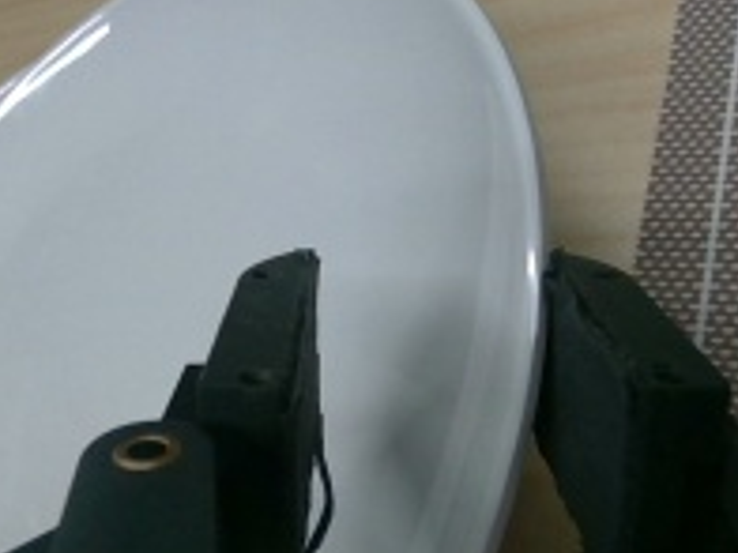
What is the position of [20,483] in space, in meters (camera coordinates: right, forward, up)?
(-0.077, 0.180, -0.046)

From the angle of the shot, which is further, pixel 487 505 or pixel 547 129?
pixel 547 129

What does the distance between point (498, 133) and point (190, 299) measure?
89mm

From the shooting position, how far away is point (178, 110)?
20.0 cm

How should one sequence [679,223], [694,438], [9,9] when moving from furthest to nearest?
[9,9] → [679,223] → [694,438]

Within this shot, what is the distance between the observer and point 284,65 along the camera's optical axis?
0.182m

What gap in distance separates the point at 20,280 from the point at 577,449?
0.562ft

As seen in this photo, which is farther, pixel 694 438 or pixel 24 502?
pixel 24 502

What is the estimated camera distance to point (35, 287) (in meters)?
0.208

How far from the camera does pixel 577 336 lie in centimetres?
8.1

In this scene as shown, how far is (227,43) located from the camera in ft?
0.634

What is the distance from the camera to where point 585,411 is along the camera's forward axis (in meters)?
0.079

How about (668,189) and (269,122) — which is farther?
(269,122)

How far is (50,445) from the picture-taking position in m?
0.181

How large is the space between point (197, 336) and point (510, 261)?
0.304 ft

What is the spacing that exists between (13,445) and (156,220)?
61 mm

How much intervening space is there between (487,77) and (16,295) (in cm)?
14.3

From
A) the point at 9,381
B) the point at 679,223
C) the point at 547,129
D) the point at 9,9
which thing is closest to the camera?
the point at 679,223

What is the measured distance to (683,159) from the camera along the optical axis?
149mm

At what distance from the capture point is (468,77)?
13.3 cm

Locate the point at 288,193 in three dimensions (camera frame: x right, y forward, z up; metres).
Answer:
(-0.017, 0.172, 0.017)

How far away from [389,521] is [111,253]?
0.116 metres

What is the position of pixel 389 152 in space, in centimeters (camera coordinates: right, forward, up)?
(0.4, 15.5, 2.4)
